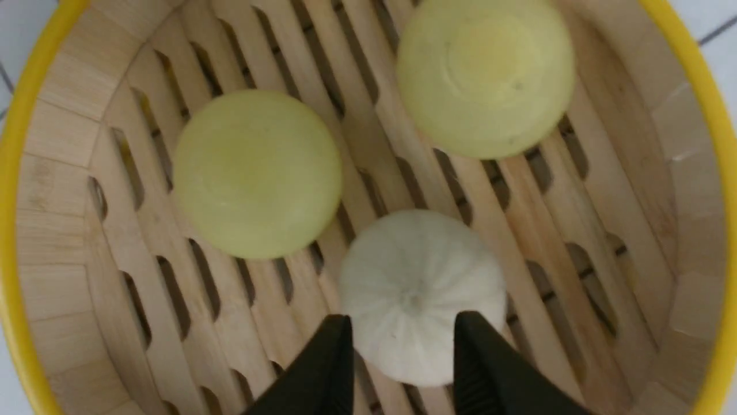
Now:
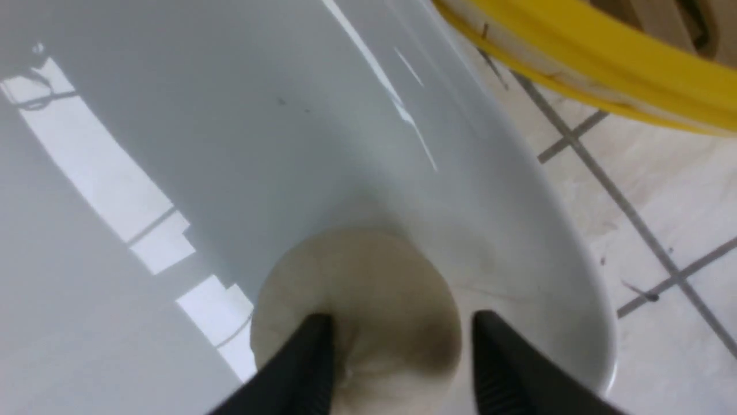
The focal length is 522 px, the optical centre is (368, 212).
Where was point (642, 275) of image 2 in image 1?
out of view
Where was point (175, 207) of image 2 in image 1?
out of view
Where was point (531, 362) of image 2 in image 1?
on the gripper
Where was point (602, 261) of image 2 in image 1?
out of view
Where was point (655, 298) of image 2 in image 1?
out of view
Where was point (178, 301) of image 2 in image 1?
out of view
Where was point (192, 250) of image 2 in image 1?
out of view
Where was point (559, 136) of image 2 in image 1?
out of view
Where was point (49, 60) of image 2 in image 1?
out of view
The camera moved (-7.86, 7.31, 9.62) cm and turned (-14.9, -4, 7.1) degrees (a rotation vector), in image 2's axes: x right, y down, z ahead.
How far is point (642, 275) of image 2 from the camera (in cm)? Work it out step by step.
Match in image 1: out of view, so can't triangulate
Depth by eye: about 13.6 cm
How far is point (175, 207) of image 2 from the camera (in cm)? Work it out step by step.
Match in image 1: out of view, so can't triangulate
Depth by eye: about 15.1 cm
